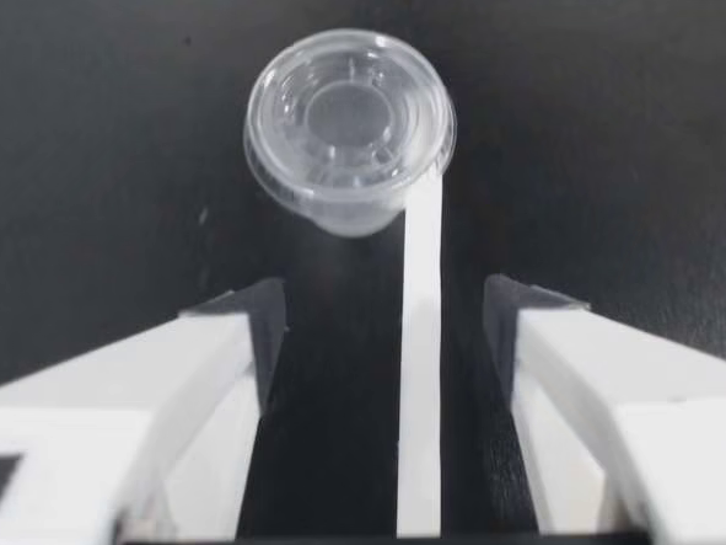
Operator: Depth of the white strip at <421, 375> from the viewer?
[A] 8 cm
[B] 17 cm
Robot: B
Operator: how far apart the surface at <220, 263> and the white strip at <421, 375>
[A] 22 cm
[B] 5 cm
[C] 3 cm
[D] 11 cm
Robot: B
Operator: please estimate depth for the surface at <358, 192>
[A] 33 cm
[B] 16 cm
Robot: B
